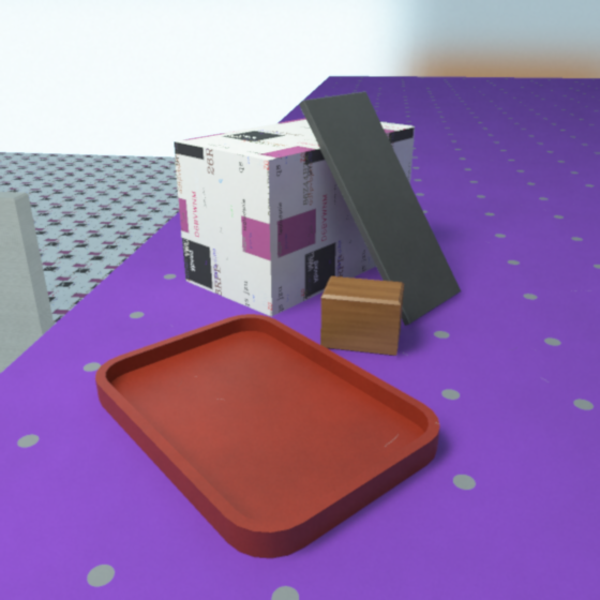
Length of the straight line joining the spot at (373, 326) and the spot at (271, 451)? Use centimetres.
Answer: 8.5
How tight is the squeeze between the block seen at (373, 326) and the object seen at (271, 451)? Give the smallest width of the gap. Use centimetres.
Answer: 0.9
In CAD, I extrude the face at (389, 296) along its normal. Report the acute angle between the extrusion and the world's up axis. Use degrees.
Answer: 2
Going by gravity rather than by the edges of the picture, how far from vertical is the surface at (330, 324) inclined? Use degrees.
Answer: 0
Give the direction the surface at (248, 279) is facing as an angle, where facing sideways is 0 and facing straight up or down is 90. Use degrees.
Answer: 0
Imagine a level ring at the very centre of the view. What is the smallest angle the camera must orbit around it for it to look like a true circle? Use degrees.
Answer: 65
